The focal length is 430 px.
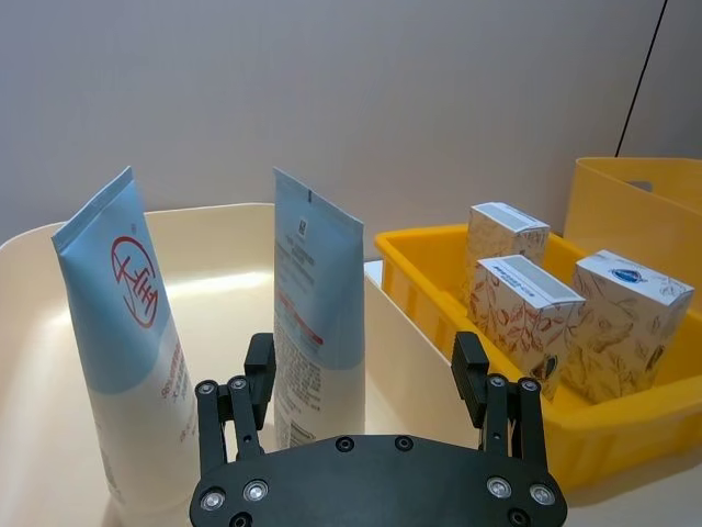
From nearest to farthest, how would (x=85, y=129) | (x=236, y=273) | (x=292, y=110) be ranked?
(x=85, y=129), (x=292, y=110), (x=236, y=273)

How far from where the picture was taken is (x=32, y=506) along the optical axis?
0.228m

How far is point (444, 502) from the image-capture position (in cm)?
11.8

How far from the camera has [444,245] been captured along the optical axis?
42.0cm

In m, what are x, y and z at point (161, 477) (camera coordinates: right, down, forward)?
(-0.083, 0.093, 0.188)

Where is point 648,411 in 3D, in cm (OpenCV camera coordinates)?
(15.2, 7.4, 21.7)

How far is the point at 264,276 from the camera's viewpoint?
1.459 ft

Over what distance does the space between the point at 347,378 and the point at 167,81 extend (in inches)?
12.11

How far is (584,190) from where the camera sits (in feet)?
1.613

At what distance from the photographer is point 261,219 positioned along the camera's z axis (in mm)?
431

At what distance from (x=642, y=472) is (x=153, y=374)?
290mm

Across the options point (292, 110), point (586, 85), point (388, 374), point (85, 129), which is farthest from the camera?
point (586, 85)

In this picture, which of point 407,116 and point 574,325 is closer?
point 574,325

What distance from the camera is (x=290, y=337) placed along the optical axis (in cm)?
19.5

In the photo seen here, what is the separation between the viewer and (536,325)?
24.6 cm

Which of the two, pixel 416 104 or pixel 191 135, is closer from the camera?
pixel 191 135

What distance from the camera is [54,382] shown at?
0.309m

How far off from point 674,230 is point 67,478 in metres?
0.496

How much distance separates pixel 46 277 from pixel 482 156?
45.4 cm

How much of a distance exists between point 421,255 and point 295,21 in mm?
236

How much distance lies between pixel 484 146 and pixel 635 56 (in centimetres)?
22.0

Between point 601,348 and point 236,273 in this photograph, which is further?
point 236,273

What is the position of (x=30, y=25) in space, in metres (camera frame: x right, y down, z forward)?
(-0.235, -0.176, 0.314)
